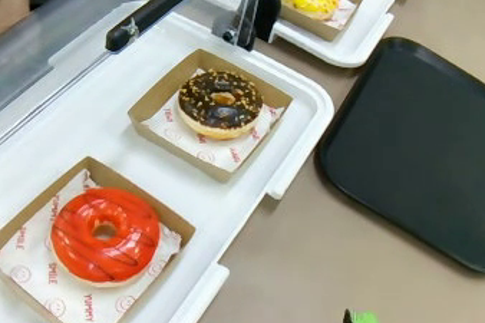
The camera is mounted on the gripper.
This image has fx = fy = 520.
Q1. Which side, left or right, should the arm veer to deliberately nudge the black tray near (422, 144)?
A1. right

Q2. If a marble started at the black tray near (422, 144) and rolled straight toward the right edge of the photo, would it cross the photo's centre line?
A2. no

